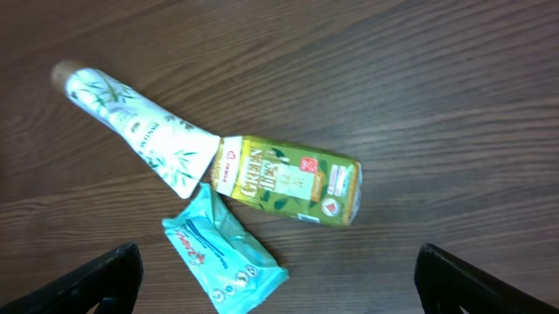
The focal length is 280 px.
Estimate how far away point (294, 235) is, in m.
0.28
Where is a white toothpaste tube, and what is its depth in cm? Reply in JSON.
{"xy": [140, 131], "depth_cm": 29.9}
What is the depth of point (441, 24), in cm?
26.2
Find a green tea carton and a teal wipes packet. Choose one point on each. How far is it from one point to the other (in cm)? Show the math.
Green tea carton: at (288, 181), depth ≈ 24.9 cm
Teal wipes packet: at (225, 255), depth ≈ 26.5 cm
Offset in the image plane ≈ 9.2 cm
Depth offset = 26.5 − 24.9 = 1.6 cm
Straight-line distance = √(offset in the image plane² + depth offset²) = √(9.2² + 1.6²) = 9.3 cm
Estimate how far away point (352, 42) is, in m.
0.28
